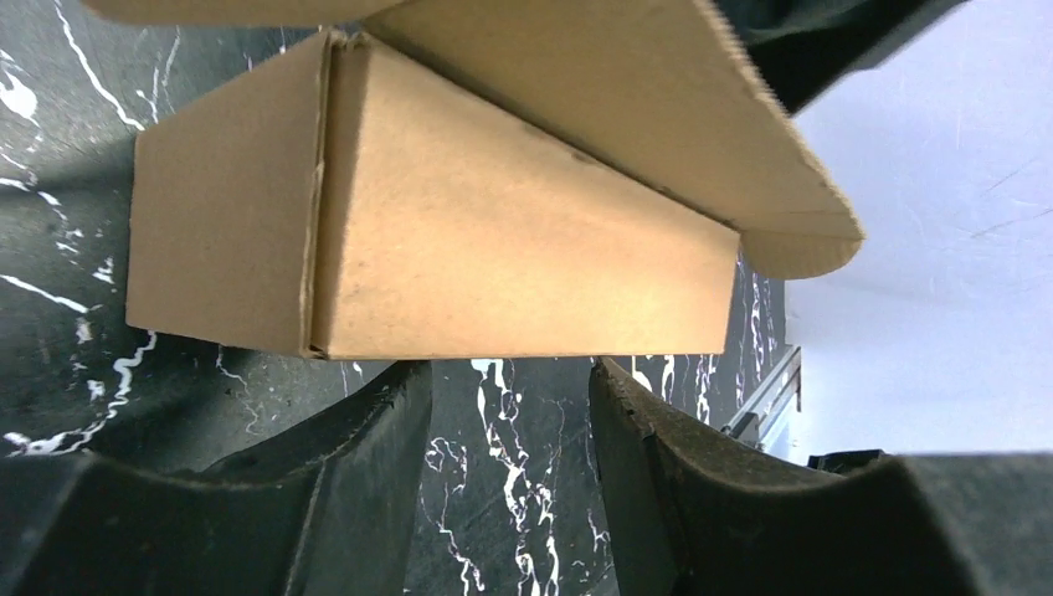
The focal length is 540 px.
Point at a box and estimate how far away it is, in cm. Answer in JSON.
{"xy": [488, 189], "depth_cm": 10.4}
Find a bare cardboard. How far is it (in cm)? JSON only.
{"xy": [370, 222], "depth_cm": 8.5}
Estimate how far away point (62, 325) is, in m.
0.128
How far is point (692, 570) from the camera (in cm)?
6.4
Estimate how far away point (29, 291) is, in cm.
12.3
